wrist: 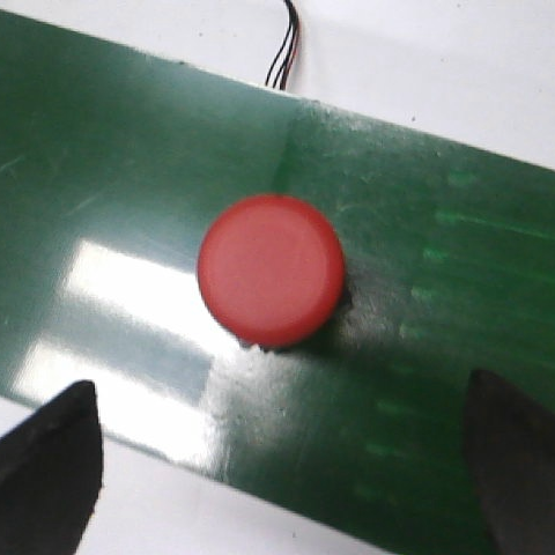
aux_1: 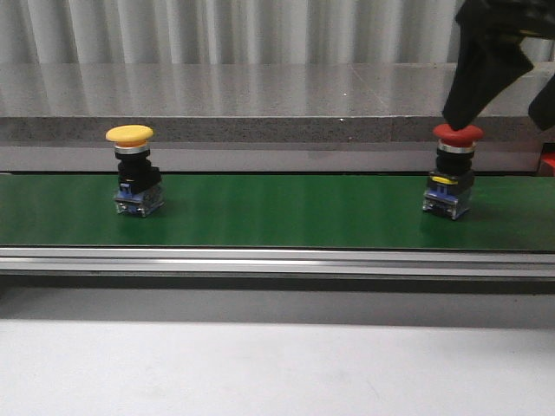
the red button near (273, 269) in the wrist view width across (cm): 4
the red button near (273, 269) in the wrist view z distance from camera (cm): 14
